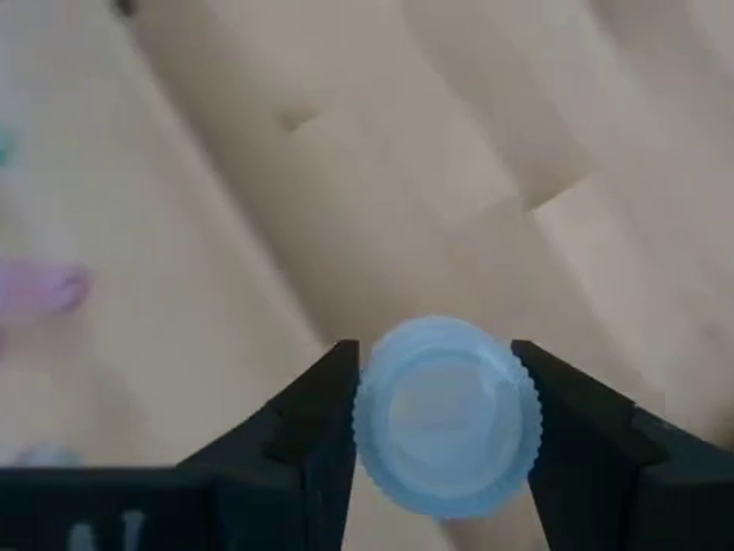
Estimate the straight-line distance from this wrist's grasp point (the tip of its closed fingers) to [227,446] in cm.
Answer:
5.7

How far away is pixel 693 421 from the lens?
0.892 ft

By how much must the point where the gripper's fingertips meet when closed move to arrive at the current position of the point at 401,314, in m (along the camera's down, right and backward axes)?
(0.005, 0.004, -0.181)

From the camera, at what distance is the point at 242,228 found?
9.95 inches

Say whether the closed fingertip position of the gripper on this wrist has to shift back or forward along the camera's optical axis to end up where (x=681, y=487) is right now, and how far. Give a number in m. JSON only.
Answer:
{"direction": "back", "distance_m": 0.057}

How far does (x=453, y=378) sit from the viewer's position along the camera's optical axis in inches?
3.16

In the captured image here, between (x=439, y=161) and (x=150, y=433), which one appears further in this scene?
(x=439, y=161)

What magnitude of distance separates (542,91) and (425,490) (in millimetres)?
264

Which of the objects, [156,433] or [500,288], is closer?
[156,433]

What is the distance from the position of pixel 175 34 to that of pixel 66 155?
0.334 feet

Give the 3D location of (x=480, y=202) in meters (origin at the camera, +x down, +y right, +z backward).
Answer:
(-0.042, 0.067, -0.285)

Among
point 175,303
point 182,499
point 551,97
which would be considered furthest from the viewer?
point 551,97

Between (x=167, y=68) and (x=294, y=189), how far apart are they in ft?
0.354

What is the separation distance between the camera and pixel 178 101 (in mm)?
303

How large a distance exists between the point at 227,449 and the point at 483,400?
0.041 metres

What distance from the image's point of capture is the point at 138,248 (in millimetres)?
257

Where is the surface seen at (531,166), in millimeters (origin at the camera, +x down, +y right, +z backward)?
(-63, 96, -282)

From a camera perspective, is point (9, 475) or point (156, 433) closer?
point (9, 475)

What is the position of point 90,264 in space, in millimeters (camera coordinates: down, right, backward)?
(-6, -141, -260)

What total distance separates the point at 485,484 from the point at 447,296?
21.1 centimetres

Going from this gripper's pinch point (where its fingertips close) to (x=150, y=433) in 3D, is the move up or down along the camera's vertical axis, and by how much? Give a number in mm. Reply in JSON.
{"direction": "down", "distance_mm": 62}

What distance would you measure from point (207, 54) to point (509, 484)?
30.3cm

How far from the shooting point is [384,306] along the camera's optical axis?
11.43 inches

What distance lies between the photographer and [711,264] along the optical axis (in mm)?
271

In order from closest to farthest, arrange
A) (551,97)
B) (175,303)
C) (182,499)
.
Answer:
1. (182,499)
2. (175,303)
3. (551,97)

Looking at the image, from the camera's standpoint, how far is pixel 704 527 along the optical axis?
48 mm

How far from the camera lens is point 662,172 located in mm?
274
